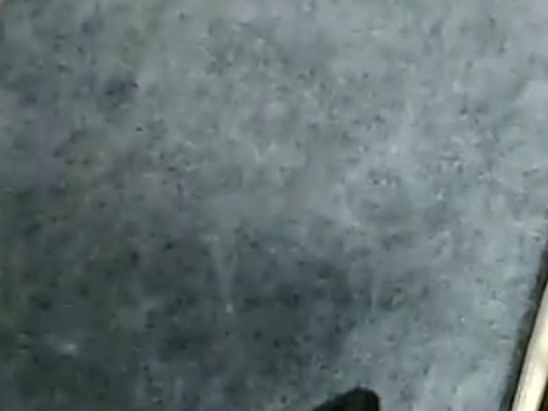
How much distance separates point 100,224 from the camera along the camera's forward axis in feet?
0.608

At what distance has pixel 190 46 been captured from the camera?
0.652 feet

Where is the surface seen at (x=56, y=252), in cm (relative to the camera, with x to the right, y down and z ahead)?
(-4.1, 0.9, 18.3)

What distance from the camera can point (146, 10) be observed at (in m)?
0.201

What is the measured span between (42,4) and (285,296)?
0.261 feet

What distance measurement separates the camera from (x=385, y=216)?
0.187m

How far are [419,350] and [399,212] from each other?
0.029 meters

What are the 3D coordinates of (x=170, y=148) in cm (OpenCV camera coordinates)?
(-2.1, -1.1, 19.1)

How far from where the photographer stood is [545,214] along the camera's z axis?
188 millimetres

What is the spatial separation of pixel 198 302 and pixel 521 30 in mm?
95

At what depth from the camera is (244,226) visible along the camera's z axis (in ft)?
0.609

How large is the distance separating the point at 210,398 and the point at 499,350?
0.190 feet

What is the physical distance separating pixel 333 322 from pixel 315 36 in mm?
64

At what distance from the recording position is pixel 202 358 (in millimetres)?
177

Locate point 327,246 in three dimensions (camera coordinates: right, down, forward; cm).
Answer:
(1.1, 0.8, 18.4)

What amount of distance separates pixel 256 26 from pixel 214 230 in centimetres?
4.7

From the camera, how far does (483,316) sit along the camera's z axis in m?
0.180

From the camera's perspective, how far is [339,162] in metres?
0.190
